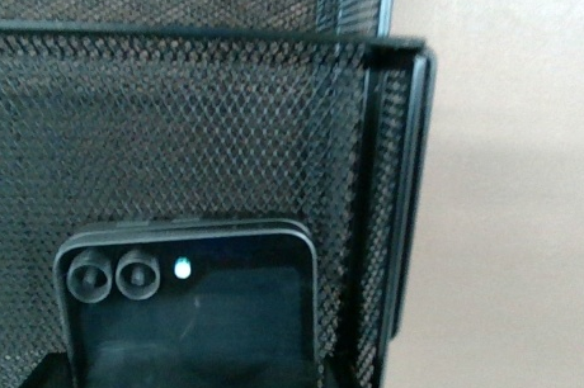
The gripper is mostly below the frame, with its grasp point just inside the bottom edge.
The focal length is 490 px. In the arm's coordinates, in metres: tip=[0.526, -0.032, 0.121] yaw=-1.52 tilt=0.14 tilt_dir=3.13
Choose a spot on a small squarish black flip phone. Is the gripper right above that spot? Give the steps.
Small squarish black flip phone: pixel (191, 359)
Going straight down, the gripper lands at: (201, 373)
Gap right in the picture: about -0.001 m
Gap up in the picture: about 0.017 m
Picture right, in the arm's axes = (cos(yaw), sin(yaw)) = (cos(-1.52), sin(-1.52)) = (0.051, -0.999)
Picture up, in the arm's axes = (-sin(yaw), cos(yaw)) = (0.999, 0.051)
Move = gap right * picture right + gap up * picture up = -0.001 * (0.051, -0.999) + 0.017 * (0.999, 0.051) = (0.017, 0.002) m
Goal = tip + move = (0.526, -0.032) + (0.017, 0.002) = (0.543, -0.030) m
Distance to move = sqrt(0.017^2 + 0.002^2) = 0.017 m
Lined up (within 0.02 m)? 0.017 < 0.02, so yes
